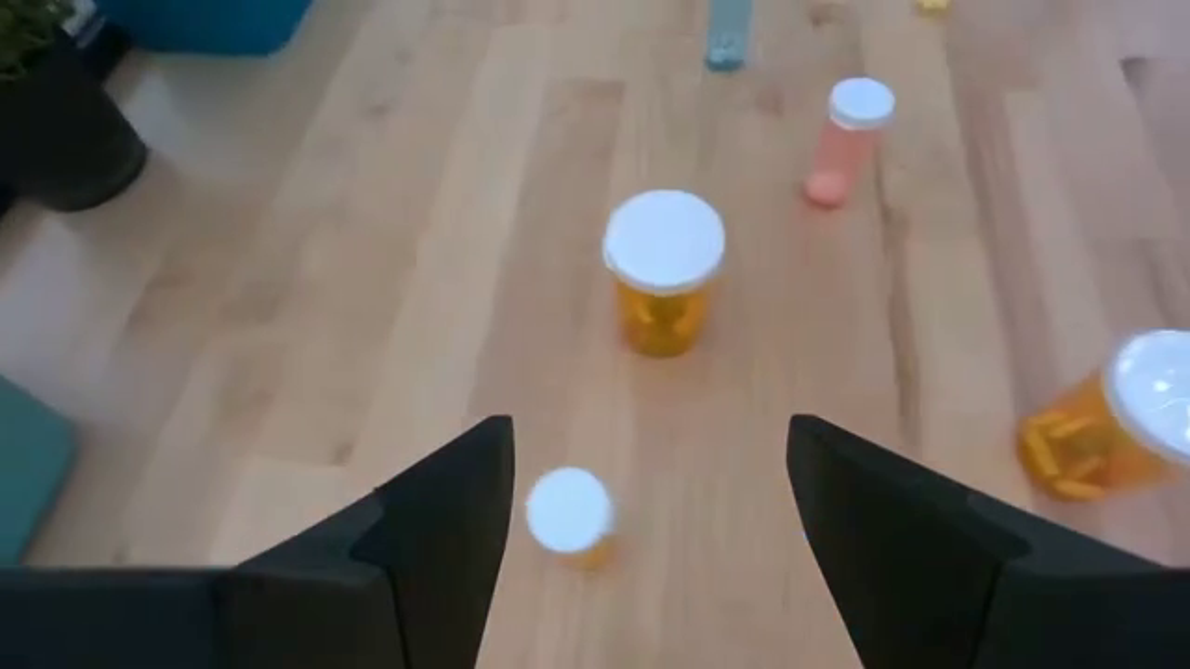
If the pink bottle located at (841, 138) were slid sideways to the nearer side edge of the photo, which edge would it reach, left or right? right
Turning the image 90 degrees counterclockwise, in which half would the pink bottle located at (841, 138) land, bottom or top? top
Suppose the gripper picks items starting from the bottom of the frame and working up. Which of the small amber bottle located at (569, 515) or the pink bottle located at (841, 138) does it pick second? the pink bottle
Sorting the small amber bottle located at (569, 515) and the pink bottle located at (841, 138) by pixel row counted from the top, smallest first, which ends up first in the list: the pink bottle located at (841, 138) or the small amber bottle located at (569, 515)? the pink bottle
